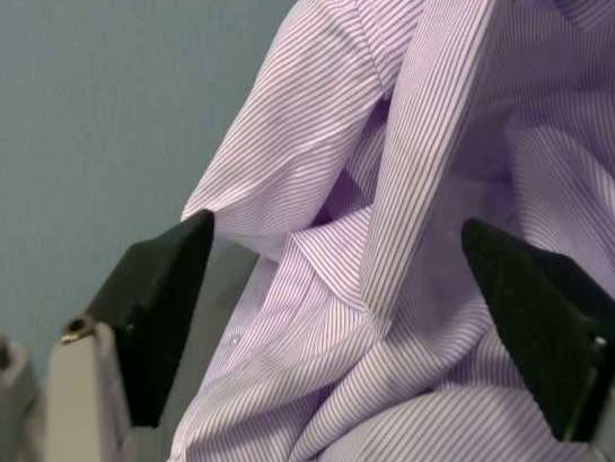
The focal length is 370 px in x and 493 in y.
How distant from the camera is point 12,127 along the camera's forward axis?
1.242 ft

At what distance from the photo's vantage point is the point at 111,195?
1.390 feet

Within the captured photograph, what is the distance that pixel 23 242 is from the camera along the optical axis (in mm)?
410

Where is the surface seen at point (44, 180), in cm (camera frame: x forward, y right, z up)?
(40.0, -29.2, 4.2)

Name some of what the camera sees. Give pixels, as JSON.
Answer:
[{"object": "shirt", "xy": [397, 243]}]

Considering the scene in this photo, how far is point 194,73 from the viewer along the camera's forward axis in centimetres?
41.5

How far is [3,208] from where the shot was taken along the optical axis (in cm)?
39.6

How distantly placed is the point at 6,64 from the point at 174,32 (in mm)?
167

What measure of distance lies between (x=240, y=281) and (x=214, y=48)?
0.660 ft

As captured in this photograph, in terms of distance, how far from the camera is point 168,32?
397 mm

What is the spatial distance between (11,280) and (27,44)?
7.93 inches

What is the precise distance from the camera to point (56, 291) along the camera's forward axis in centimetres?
43.5

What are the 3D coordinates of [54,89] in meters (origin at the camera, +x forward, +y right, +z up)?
(0.381, -0.267, 0.112)

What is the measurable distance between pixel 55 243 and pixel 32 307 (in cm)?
7.1

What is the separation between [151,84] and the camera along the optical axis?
0.406 metres
